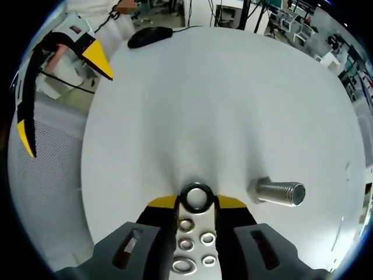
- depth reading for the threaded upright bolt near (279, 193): 7.1cm
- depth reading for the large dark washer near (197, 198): 12.2cm
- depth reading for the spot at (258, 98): 15.5cm
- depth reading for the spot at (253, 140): 13.8cm
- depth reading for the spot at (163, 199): 9.2cm
